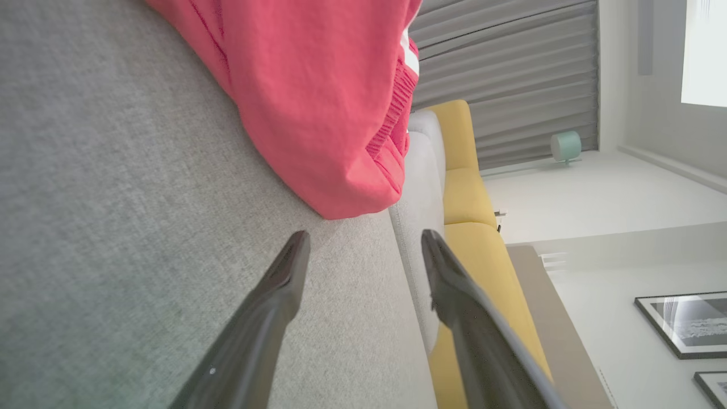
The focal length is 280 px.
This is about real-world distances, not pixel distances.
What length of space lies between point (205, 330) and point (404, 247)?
23.53 inches

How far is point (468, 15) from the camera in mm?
2974

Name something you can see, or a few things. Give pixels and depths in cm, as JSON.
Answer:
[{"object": "grey cushion", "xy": [113, 227], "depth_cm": 9.0}, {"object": "red garment", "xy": [318, 102], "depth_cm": 12.0}, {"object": "yellow seat", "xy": [467, 196], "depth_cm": 207.6}]

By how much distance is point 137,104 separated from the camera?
0.328ft

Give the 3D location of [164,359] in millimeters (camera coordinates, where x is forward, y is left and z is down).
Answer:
(99, 73, 52)

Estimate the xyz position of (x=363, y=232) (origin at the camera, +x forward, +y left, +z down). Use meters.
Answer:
(0.277, 0.000, 0.016)

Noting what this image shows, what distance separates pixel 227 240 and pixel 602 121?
420.8cm

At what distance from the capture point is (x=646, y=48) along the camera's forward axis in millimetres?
2544

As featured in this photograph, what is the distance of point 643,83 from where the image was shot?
8.766ft

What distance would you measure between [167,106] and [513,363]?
145mm

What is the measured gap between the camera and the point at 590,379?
3.301 feet

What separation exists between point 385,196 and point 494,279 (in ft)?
3.890

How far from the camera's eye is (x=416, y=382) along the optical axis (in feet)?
1.232

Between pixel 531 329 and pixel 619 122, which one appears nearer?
pixel 531 329

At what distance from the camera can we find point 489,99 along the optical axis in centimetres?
327.3

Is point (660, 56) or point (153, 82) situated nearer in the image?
point (153, 82)

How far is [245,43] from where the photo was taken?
107 millimetres

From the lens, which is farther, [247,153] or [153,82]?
[247,153]
